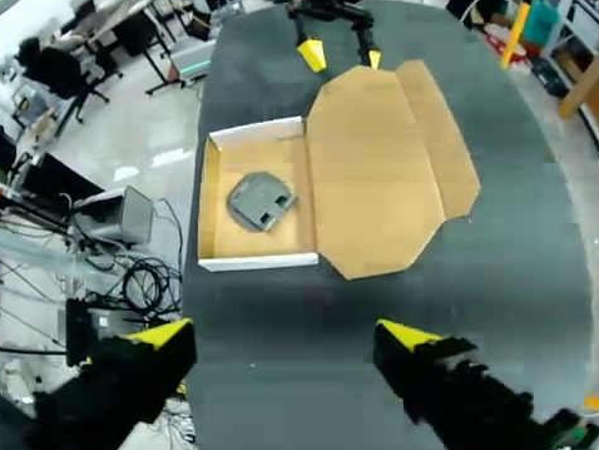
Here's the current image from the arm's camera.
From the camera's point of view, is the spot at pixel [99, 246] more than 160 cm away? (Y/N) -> N.
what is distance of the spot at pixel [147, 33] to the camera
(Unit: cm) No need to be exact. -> 187 cm.
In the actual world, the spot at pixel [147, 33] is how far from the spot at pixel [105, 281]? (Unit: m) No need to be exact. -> My estimate is 2.57 m.
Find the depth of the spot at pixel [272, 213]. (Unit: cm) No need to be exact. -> I'd say 33 cm.
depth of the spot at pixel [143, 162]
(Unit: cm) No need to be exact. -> I'd estimate 142 cm.
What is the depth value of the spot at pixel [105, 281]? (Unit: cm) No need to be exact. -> The camera is 95 cm from the spot at pixel [105, 281].
